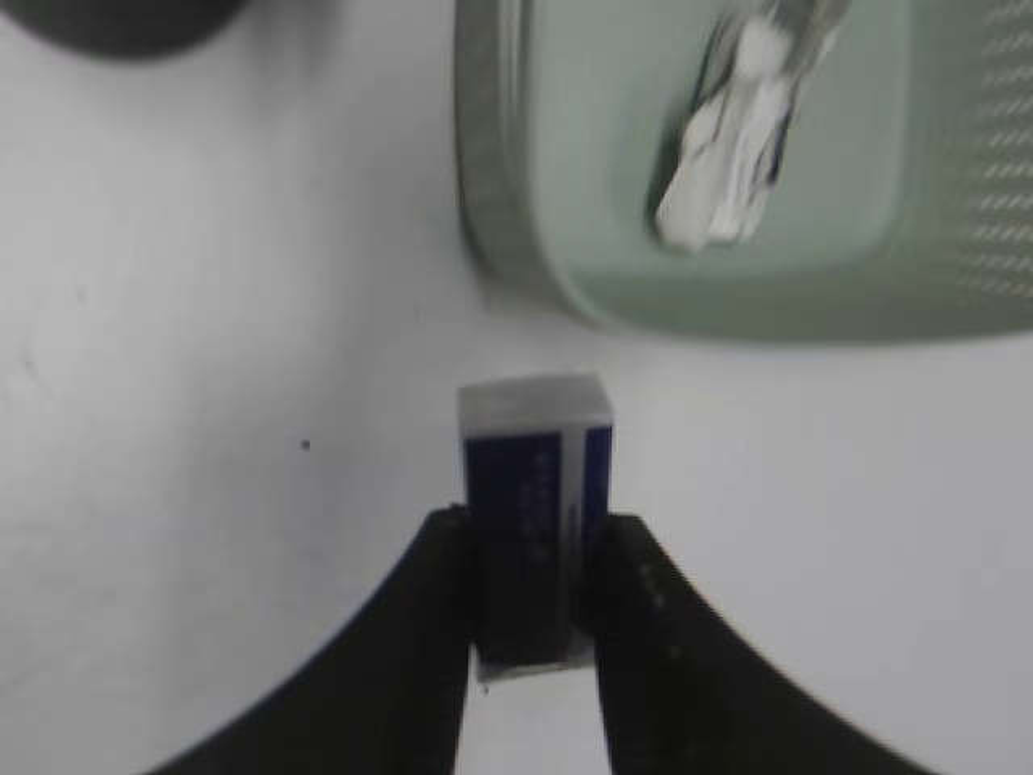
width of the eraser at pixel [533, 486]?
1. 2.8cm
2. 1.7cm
2
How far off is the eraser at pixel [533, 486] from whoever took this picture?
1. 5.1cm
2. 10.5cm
2
